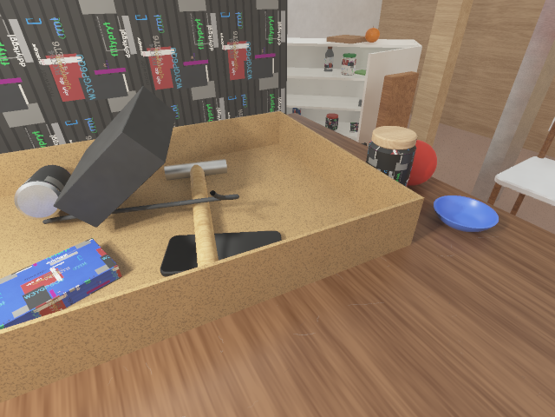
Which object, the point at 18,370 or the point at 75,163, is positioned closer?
the point at 18,370

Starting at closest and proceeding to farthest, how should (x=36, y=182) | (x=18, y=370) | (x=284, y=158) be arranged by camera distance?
1. (x=18, y=370)
2. (x=36, y=182)
3. (x=284, y=158)

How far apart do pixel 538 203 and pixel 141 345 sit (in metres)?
2.57

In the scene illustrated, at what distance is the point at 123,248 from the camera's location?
0.43 meters

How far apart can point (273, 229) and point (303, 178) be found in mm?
163

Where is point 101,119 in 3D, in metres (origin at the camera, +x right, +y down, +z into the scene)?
(-0.408, -0.206, 0.740)

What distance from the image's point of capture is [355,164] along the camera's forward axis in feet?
1.62

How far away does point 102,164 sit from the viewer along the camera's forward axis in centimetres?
36.8

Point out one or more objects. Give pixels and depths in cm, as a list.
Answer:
- box (119, 159): 36.7 cm
- bowl (465, 214): 48.6 cm
- can (42, 192): 42.1 cm

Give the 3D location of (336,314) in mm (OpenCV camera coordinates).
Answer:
(62, 113, 339)

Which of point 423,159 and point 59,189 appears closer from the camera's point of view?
point 59,189

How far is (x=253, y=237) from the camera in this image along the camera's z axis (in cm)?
43.1

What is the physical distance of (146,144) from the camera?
1.205 ft

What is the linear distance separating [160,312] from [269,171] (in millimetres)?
368

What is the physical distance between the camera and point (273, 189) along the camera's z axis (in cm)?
55.3

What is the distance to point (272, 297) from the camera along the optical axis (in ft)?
1.18

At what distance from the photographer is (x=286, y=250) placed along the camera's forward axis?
330mm

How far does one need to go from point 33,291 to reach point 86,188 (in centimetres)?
12.5
